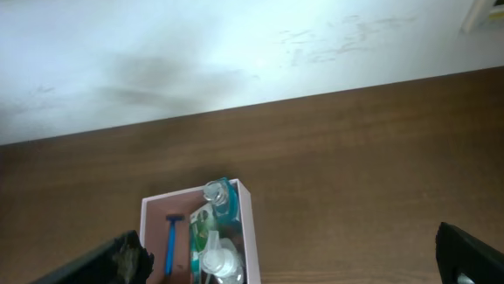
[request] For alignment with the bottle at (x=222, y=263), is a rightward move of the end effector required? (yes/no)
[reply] no
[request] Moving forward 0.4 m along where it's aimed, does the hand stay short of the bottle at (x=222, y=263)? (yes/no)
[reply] no
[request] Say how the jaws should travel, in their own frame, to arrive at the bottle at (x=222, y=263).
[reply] 0.078 m to the left / 0.249 m down / 0.218 m forward
